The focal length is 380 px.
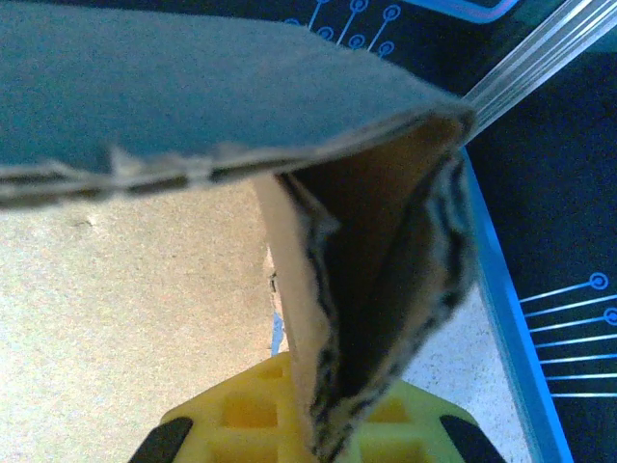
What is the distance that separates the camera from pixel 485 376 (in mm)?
401

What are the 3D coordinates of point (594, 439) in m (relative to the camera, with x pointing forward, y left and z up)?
(0.395, -0.300, -0.215)

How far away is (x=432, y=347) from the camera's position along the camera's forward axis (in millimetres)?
390

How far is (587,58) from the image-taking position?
393 mm

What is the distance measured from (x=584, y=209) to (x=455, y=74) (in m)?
0.215

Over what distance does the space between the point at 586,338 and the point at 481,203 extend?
7.97 inches

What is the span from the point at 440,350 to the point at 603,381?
171mm

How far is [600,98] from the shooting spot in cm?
38.3

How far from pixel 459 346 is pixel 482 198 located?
220 millimetres

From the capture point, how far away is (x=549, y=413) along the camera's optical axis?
1.398ft

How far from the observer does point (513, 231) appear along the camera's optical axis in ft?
1.571

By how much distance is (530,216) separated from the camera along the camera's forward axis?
0.456m

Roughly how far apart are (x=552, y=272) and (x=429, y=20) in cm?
31.1

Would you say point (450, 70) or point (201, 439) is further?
point (450, 70)

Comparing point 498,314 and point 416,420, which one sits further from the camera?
point 498,314

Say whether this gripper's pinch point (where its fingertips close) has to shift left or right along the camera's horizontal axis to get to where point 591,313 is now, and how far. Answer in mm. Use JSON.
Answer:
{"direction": "right", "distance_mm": 297}

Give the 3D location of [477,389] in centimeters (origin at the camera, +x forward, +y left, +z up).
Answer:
(39.2, -17.6, -16.1)

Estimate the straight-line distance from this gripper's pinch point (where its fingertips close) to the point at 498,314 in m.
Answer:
0.430

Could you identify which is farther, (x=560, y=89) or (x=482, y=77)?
(x=482, y=77)

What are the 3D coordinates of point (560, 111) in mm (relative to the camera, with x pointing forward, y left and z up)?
(419, -282, 139)

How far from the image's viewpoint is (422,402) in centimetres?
6.7

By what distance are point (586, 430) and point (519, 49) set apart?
42.7 cm

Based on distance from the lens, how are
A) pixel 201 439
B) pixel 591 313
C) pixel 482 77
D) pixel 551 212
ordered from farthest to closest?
pixel 482 77, pixel 551 212, pixel 591 313, pixel 201 439

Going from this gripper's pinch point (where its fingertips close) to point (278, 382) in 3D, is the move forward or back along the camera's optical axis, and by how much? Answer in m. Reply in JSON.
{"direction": "back", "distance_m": 0.017}

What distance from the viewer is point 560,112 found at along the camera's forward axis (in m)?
0.420

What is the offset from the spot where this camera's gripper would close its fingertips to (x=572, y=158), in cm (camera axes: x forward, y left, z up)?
(31.7, -28.7, 11.9)

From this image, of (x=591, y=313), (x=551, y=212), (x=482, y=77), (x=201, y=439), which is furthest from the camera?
(x=482, y=77)
